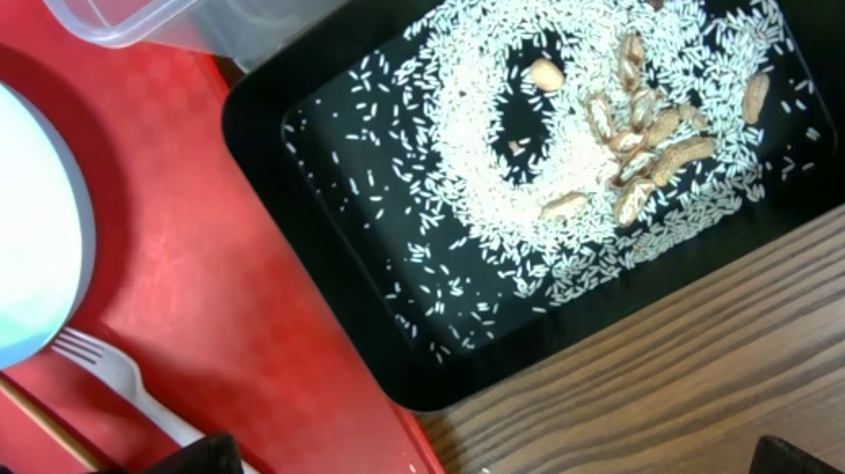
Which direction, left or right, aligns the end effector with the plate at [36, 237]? The lateral correction needed for the plate at [36, 237] is to the left.
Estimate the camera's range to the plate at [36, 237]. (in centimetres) From the look of it, the plate at [36, 237] is 31.1 cm from the camera.
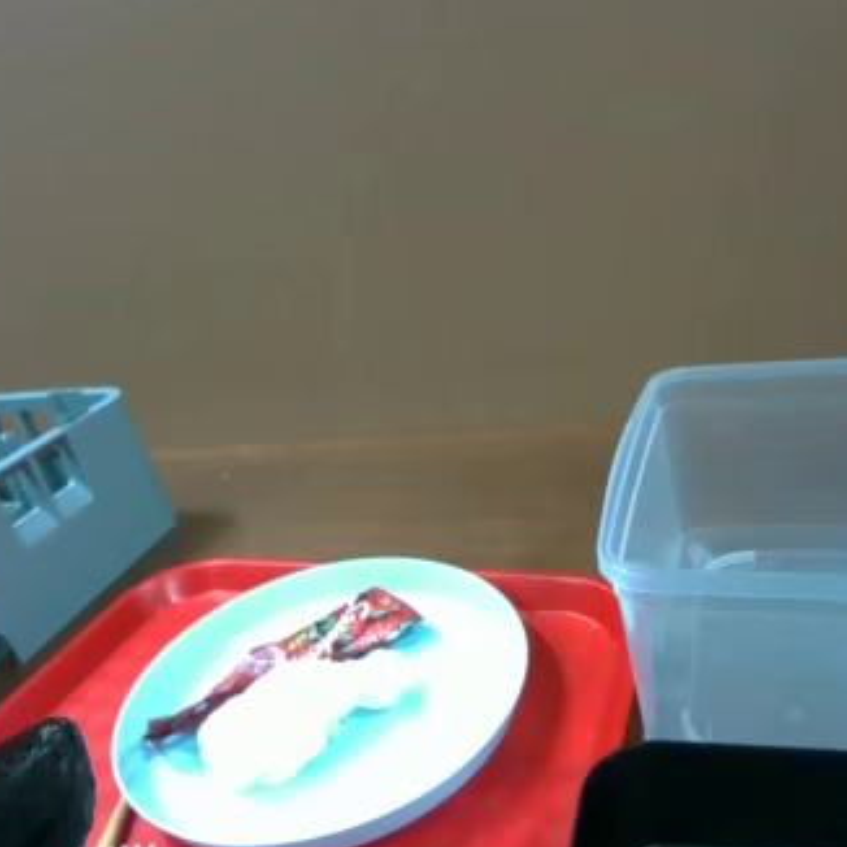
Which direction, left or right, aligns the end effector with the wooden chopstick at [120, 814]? The lateral correction needed for the wooden chopstick at [120, 814] is to the left.
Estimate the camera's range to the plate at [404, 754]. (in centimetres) From the look of it, the plate at [404, 754] is 34.5 cm from the camera.
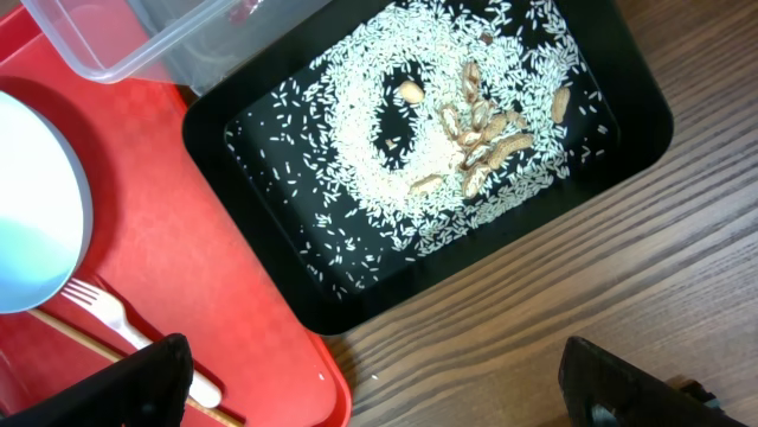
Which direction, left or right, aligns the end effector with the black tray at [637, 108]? The lateral correction needed for the black tray at [637, 108] is to the right.
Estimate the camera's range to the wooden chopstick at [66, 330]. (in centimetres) From the look of it, the wooden chopstick at [66, 330] is 33.6 cm from the camera.
